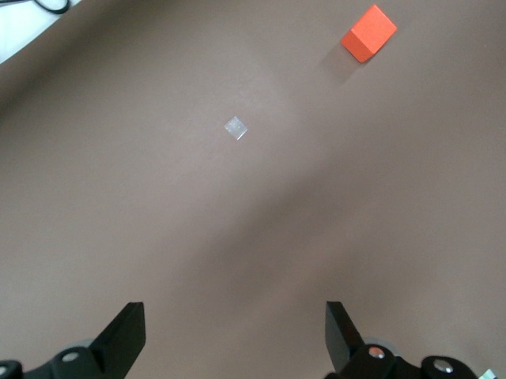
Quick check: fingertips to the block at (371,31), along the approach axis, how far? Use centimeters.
Roughly 29.5 centimeters.
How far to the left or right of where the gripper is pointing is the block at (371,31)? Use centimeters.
Right: 17.6 centimeters.
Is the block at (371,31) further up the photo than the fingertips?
Yes.
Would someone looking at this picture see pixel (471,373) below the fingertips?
Yes.
